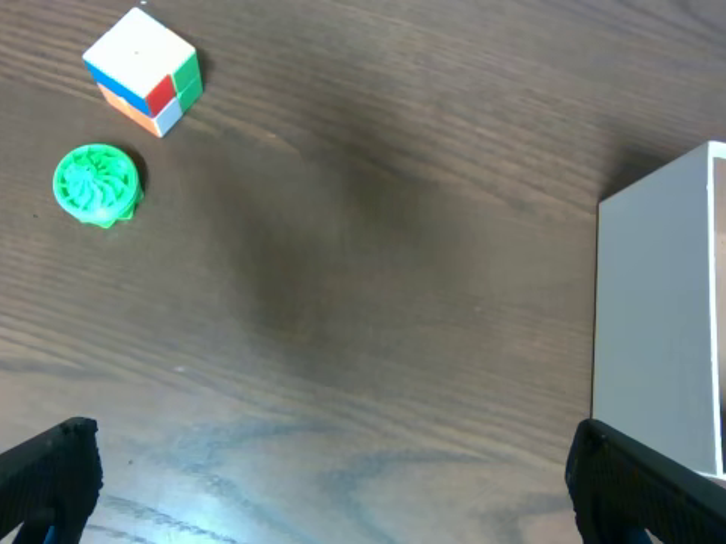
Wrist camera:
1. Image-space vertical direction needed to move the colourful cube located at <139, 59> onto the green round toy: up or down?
down
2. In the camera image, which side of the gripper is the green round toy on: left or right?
left
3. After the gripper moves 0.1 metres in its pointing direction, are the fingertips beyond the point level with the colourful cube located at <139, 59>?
no
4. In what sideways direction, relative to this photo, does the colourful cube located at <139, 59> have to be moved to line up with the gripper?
right
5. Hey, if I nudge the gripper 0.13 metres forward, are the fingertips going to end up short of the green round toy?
yes
